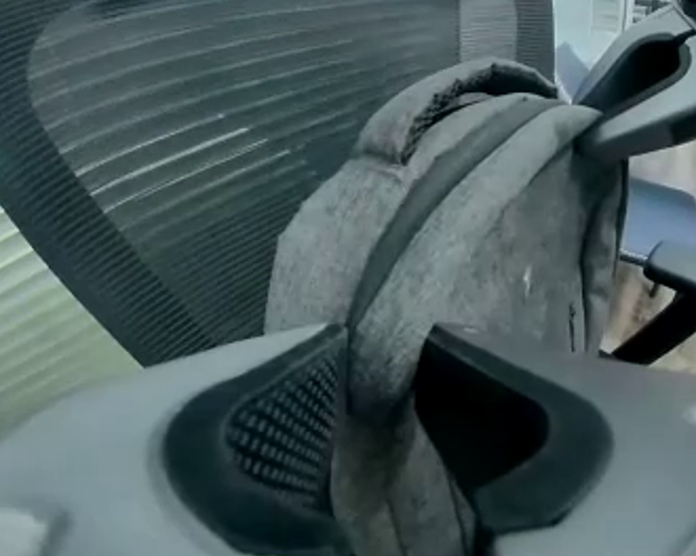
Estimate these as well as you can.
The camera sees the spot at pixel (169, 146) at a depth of 17.6 centimeters.
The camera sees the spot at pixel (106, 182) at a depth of 16.4 centimeters.
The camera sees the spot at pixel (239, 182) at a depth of 21.8 centimeters.
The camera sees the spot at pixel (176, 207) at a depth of 20.1 centimeters.
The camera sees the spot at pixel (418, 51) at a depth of 23.8 centimeters.
